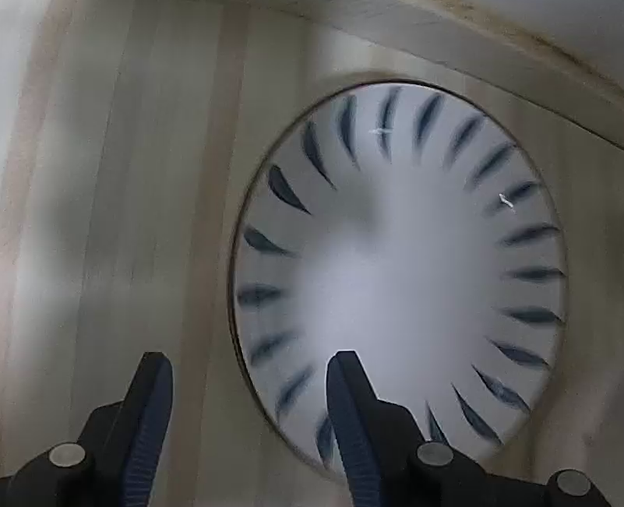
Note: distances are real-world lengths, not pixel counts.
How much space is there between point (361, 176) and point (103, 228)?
120mm

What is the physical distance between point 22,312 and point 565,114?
36.1 cm

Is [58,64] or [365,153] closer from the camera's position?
[58,64]

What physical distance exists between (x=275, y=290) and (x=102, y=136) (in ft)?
0.328

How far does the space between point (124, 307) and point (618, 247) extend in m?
0.357

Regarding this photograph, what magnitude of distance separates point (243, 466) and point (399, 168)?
160 mm

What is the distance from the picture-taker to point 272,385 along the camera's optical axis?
0.193 meters

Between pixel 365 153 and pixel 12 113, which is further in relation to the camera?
pixel 365 153

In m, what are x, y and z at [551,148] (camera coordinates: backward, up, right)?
(-0.300, 0.071, 0.171)

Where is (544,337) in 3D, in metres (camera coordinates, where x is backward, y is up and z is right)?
(-0.246, -0.048, 0.134)

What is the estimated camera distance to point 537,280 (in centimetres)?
25.2

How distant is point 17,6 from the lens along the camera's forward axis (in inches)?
6.82

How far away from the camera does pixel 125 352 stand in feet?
0.608

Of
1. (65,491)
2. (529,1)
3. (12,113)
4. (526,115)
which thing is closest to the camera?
(65,491)

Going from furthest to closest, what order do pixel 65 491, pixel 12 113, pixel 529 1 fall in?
1. pixel 529 1
2. pixel 12 113
3. pixel 65 491

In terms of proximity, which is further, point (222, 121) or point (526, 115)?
point (526, 115)

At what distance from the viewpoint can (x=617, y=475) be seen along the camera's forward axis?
1.048 ft

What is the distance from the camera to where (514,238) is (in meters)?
0.254

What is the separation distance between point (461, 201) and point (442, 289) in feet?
0.158

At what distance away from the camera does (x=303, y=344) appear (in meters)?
0.204

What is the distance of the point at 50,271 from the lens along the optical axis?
0.175 metres

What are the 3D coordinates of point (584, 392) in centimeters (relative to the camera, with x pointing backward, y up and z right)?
(-29.8, -10.1, 20.3)

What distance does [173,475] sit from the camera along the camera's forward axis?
188 millimetres
